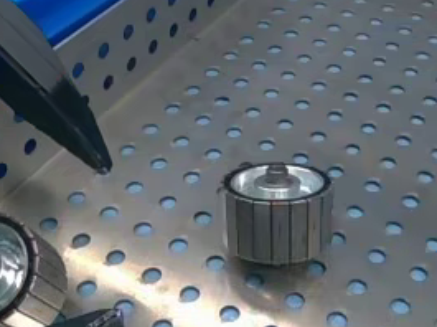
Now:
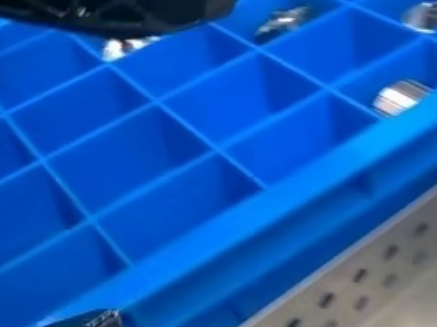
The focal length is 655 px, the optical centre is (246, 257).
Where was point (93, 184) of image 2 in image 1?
out of view
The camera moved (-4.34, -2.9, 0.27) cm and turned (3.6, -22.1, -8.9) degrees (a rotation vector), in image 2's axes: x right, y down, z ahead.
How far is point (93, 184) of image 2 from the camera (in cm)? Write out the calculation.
Match in image 1: out of view, so can't triangulate
Estimated depth ≈ 28.9 cm
